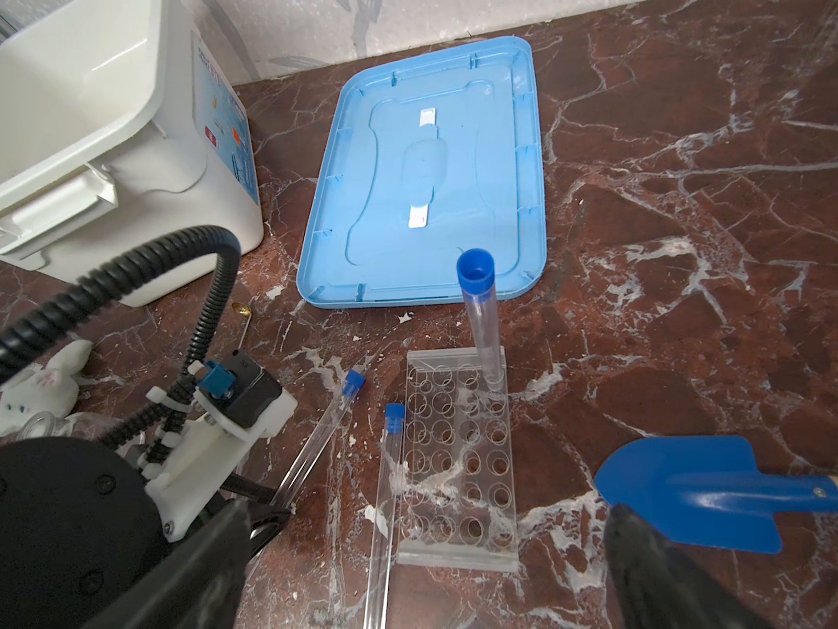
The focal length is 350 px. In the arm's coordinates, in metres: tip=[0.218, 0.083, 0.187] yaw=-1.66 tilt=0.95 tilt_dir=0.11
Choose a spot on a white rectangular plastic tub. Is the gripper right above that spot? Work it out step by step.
White rectangular plastic tub: at (95, 142)
Spot straight below the gripper: (487, 508)
Gap right in the image ≈ -0.246 m
Gap up in the image ≈ 0.227 m
Image right, in the arm's axes = (cos(yaw), sin(yaw)) = (cos(-1.66), sin(-1.66)) = (-0.089, -0.996)
Image up, in the arm's axes = (-sin(yaw), cos(yaw)) = (0.996, -0.089)
Move = gap right × image right + gap up × image up = -0.246 × (-0.089, -0.996) + 0.227 × (0.996, -0.089) = (0.248, 0.225) m
New position = tip + move = (0.218, 0.083) + (0.248, 0.225) = (0.466, 0.308) m
Length of the move = √(0.248² + 0.225²) = 0.335 m
Lined up (within 0.02 m)? 0.335 ≥ 0.02, so no
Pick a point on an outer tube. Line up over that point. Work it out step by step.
Outer tube: at (475, 265)
Spot straight below the gripper: (487, 508)
Gap right in the image ≈ 0.019 m (as if seen from straight overhead; perspective puts the point's pixel left of the landing spot)
Gap up in the image ≈ 0.087 m
Image right, in the arm's axes = (cos(yaw), sin(yaw)) = (cos(-1.66), sin(-1.66)) = (-0.089, -0.996)
Image up, in the arm's axes = (-sin(yaw), cos(yaw)) = (0.996, -0.089)
Move = gap right × image right + gap up × image up = 0.019 × (-0.089, -0.996) + 0.087 × (0.996, -0.089) = (0.085, -0.027) m
New position = tip + move = (0.218, 0.083) + (0.085, -0.027) = (0.303, 0.056) m
Length of the move = √(0.085² + (-0.027)²) = 0.089 m
Lined up already (within 0.02 m)? 0.089 ≥ 0.02, so no
